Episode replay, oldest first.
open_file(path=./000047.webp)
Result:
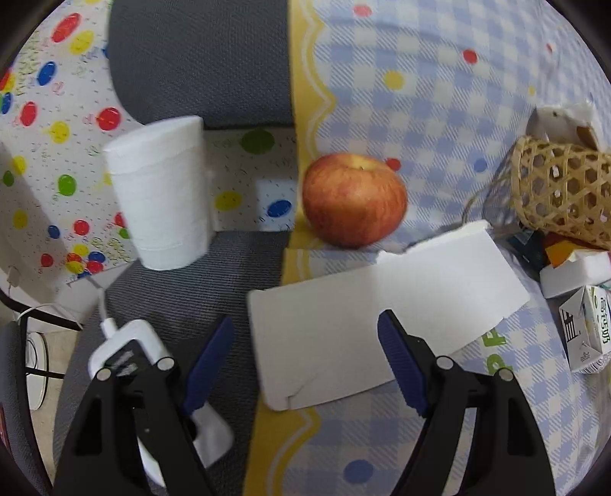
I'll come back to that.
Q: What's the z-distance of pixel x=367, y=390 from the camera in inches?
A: roughly 4.4 inches
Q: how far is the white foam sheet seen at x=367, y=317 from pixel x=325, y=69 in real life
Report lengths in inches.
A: roughly 6.6 inches
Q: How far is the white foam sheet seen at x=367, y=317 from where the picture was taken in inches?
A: roughly 5.5 inches
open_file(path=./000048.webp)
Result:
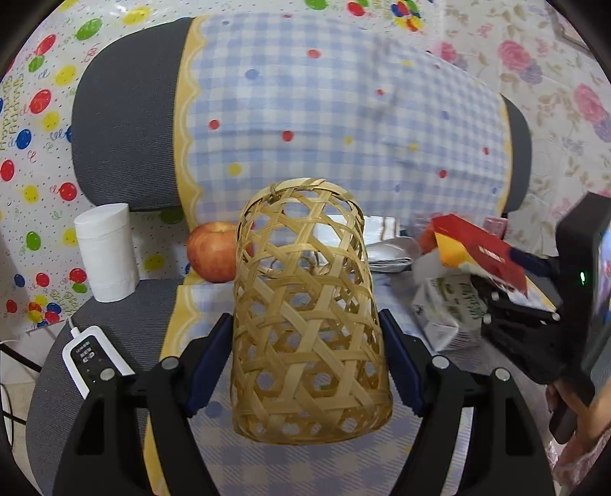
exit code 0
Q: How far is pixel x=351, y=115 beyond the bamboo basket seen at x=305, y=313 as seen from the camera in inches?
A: roughly 5.9 inches
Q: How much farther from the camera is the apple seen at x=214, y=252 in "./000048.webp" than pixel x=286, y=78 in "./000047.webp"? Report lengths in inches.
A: 4.4 inches
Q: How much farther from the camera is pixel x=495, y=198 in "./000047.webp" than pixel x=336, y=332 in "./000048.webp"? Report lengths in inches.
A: 3.3 inches
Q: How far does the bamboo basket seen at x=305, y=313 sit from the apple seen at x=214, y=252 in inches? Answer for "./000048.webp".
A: roughly 7.2 inches
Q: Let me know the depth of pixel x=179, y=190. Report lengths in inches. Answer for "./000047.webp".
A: roughly 5.2 inches
